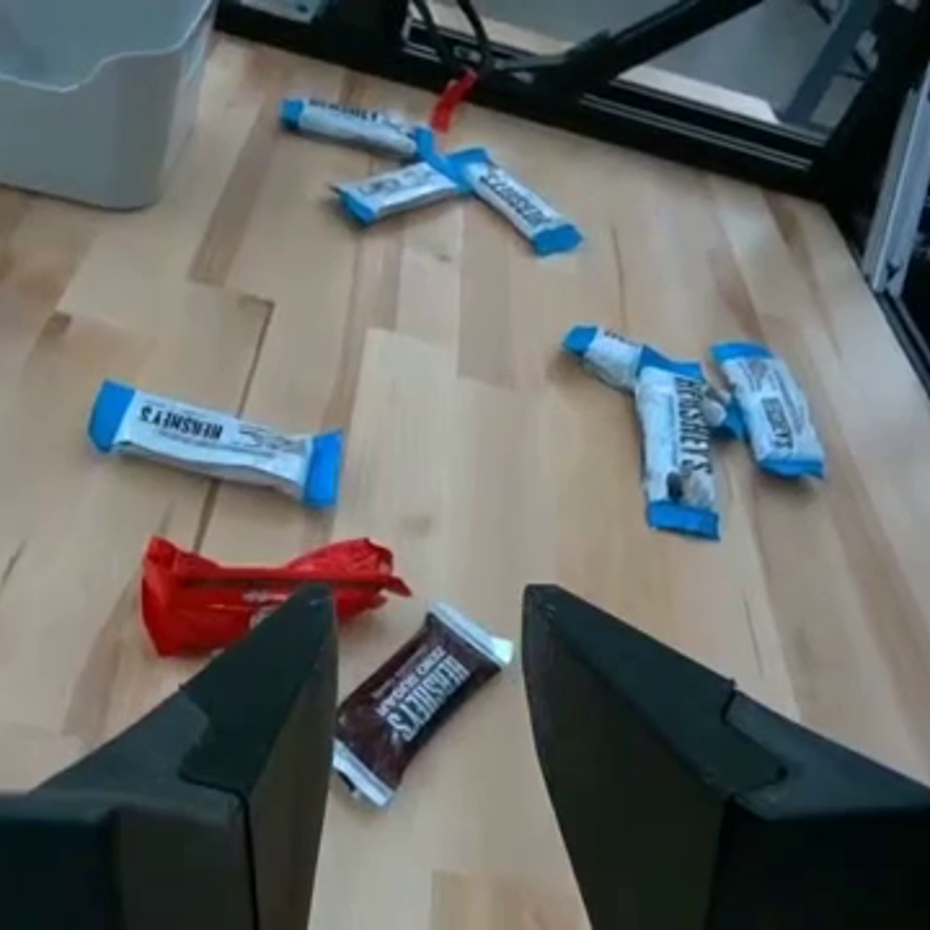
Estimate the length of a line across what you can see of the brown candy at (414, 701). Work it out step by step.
Real size ≈ 2.5 cm
Endpoints: (377, 670), (440, 723)
Apparent size = √((440 − 377)² + (723 − 670)²) = 82 px
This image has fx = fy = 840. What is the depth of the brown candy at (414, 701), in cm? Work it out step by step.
Depth = focal length × real size ÷ apparent size = 840 × 2.5 ÷ 82 = 25.6 cm
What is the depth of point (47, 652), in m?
0.249
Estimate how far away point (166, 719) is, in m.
0.069
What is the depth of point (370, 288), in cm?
40.8
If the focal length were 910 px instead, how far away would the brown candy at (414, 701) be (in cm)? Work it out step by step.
Depth = focal length × real size ÷ apparent size = 910 × 2.5 ÷ 82 = 27.7 cm
